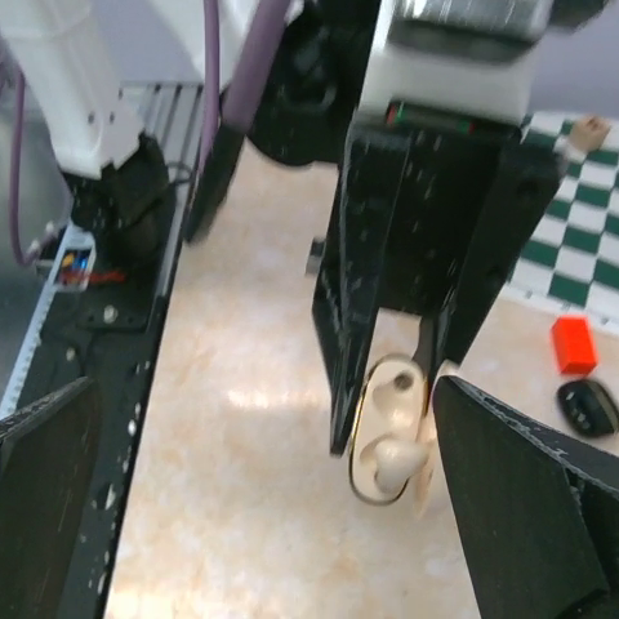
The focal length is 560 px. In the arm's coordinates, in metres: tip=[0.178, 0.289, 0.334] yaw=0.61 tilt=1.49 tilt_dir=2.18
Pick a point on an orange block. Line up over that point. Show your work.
Orange block: at (574, 344)
Spot straight below the gripper: (272, 594)
Gap right in the image ≈ 0.269 m
Gap up in the image ≈ 0.196 m
Image right, in the arm's axes = (cos(yaw), sin(yaw)) = (cos(0.61), sin(0.61)) = (0.820, 0.573)
Image up, in the arm's axes = (-sin(yaw), cos(yaw)) = (-0.573, 0.820)
Move = gap right × image right + gap up × image up = 0.269 × (0.820, 0.573) + 0.196 × (-0.573, 0.820) = (0.108, 0.315) m
Goal = tip + move = (0.178, 0.289) + (0.108, 0.315) = (0.286, 0.604) m
Distance to move = √(0.108² + 0.315²) = 0.333 m
Lined up to begin with (within 0.02 m)? 0.333 ≥ 0.02, so no
